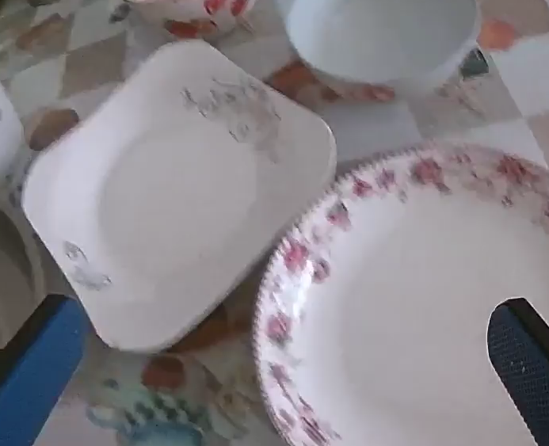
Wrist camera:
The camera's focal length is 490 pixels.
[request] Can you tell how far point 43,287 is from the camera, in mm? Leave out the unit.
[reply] 257
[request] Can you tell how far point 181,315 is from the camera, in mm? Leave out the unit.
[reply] 239
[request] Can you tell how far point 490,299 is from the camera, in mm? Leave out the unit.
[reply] 225
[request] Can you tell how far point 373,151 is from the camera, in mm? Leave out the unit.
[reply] 281
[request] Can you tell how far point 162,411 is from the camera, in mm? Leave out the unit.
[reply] 245
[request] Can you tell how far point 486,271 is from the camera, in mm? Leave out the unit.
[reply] 231
